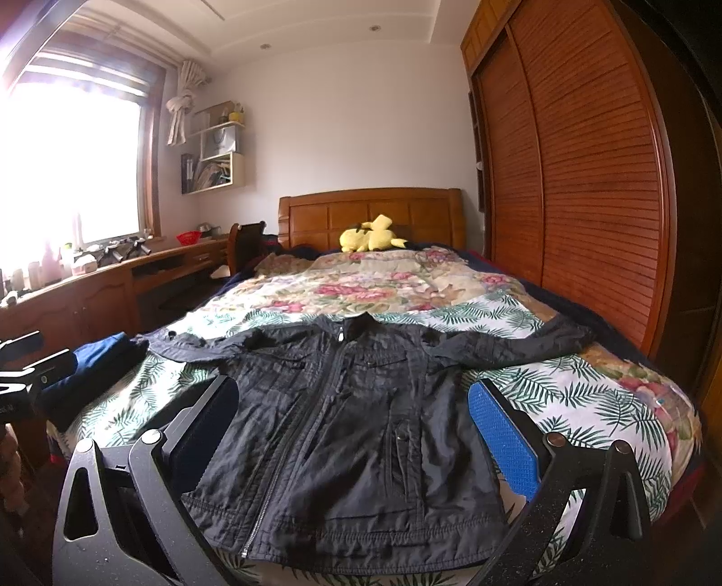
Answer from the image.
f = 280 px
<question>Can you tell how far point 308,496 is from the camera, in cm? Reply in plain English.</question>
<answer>The scene depth at point 308,496 is 24.4cm.</answer>
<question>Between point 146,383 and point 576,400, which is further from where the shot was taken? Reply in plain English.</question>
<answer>When point 576,400 and point 146,383 are compared by camera distance, the farther is point 146,383.</answer>
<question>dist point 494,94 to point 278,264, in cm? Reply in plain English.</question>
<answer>The distance from point 494,94 to point 278,264 is 182.7cm.</answer>
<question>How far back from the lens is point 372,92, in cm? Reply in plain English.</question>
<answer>The range from the camera to point 372,92 is 186.4cm.</answer>
